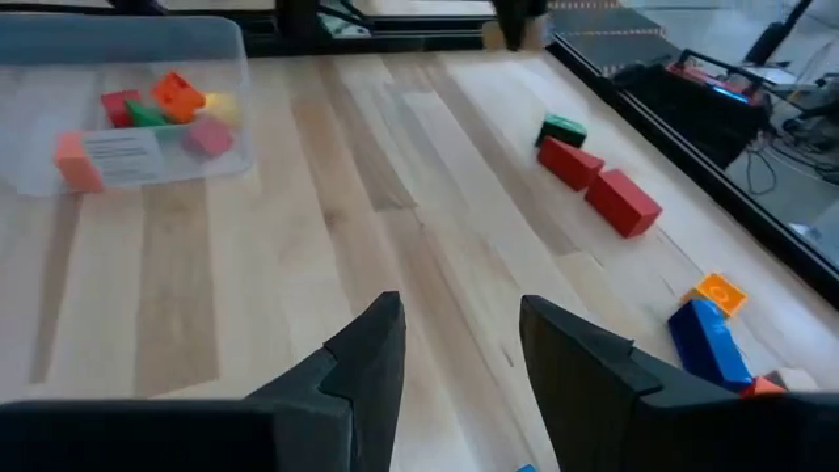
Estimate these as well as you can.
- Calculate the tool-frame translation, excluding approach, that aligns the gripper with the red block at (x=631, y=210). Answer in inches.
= right 6.8 / down 2.2
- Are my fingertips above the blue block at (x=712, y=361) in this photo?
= yep
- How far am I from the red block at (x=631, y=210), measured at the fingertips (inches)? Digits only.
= 12.9
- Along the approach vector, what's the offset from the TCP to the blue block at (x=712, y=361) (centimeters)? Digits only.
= 14.1
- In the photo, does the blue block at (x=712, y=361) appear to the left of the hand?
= nope
